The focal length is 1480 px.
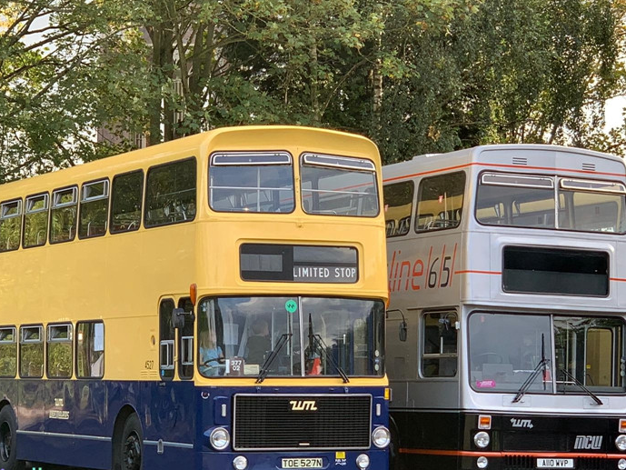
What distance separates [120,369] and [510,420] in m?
4.97

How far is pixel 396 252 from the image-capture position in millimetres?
20654

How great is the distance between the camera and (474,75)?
32.7 metres

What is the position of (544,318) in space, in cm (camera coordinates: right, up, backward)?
(295, -106, -1882)

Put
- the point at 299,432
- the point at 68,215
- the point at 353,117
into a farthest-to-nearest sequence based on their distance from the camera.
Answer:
the point at 353,117 → the point at 68,215 → the point at 299,432

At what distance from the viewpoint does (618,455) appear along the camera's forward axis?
1900 centimetres

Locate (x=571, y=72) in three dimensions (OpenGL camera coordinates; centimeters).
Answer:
(620, 390, -3550)

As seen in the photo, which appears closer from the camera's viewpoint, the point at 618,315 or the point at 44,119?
the point at 618,315

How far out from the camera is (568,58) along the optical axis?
35.5m

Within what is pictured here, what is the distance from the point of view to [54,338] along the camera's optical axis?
68.3ft

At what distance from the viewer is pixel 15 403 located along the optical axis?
22.1m

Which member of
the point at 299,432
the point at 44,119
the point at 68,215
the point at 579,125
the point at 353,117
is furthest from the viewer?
the point at 579,125

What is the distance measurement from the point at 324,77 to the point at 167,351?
486 inches

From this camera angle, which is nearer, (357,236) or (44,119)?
(357,236)

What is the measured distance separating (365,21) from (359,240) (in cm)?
1008

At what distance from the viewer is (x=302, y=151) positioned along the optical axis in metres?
17.6

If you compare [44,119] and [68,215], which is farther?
[44,119]

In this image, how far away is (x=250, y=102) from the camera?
2814 centimetres

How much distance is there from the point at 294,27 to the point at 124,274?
8959mm

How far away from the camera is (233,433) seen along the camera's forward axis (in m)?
16.7

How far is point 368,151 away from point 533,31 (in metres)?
15.6

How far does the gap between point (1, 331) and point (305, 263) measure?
24.2 ft

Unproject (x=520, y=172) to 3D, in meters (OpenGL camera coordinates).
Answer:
(2.67, 0.81, -19.12)
